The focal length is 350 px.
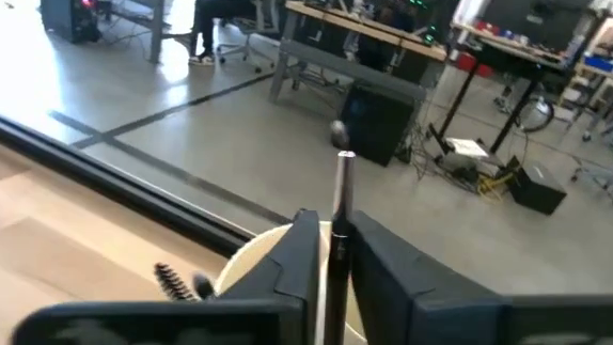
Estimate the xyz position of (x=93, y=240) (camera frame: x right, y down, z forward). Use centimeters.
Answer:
(-16.6, 5.3, 26.9)

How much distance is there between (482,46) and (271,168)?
1865 mm

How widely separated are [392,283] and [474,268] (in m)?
1.995

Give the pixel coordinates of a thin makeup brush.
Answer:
[340, 177]

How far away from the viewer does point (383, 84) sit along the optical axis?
8.176 ft

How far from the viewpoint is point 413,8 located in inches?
104.77

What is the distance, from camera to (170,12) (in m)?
3.323

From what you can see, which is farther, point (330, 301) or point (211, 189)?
point (211, 189)

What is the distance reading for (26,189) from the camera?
11.59 inches

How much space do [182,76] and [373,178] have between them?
71.58 inches

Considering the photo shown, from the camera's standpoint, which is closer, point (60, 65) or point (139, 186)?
point (139, 186)

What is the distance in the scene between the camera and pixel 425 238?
1.906 metres

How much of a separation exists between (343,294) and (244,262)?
0.302ft

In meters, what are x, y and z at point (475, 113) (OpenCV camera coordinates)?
(2.079, -0.722, 4.240)

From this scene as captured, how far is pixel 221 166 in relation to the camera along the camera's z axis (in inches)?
76.99

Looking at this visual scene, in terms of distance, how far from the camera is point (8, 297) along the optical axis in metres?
0.216

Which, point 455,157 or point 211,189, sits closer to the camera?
point 211,189

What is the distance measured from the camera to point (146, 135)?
79.05 inches
